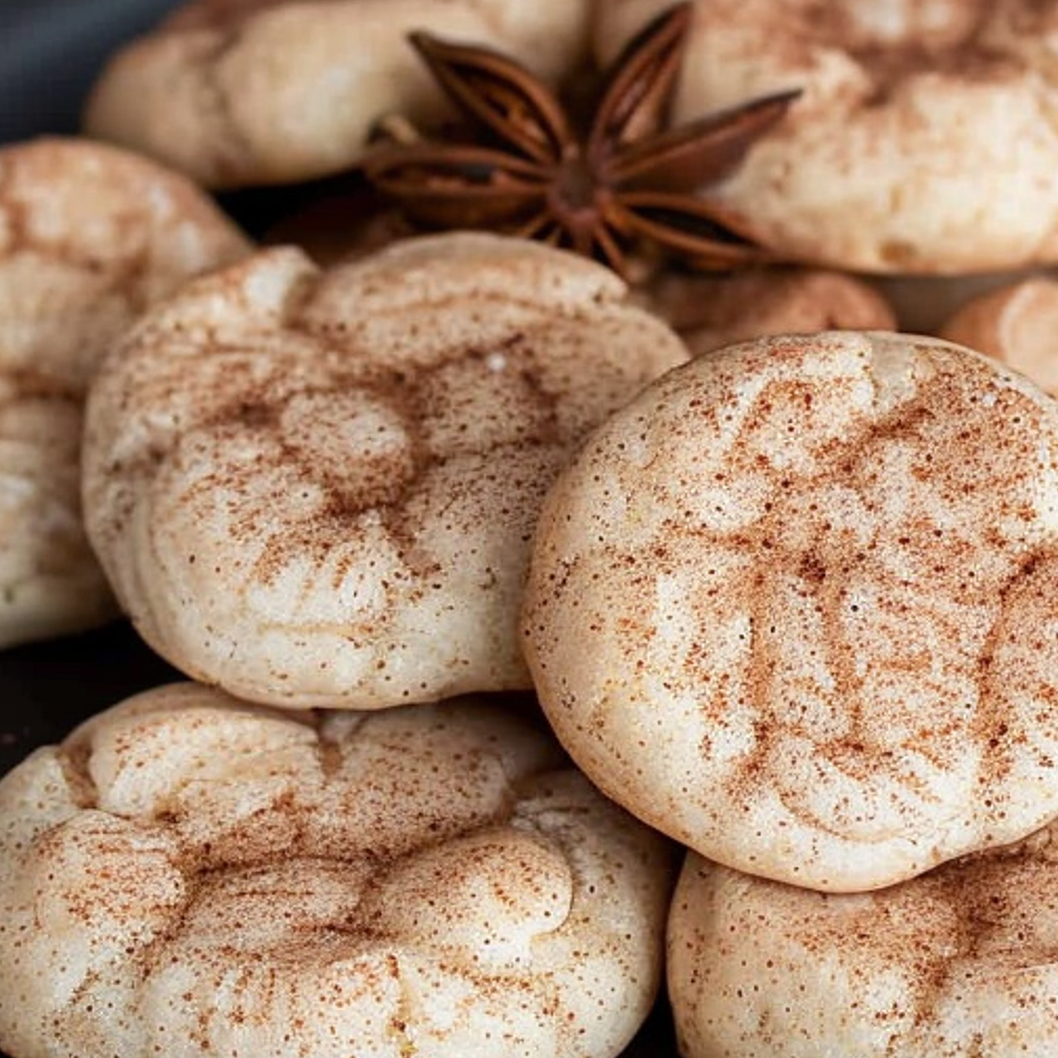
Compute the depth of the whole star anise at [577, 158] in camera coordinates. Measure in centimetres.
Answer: 42
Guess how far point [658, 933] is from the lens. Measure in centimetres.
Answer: 37
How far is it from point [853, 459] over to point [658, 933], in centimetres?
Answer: 4
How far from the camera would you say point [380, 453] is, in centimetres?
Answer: 38
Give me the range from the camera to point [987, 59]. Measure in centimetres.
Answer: 42
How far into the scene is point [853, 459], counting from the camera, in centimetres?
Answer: 37
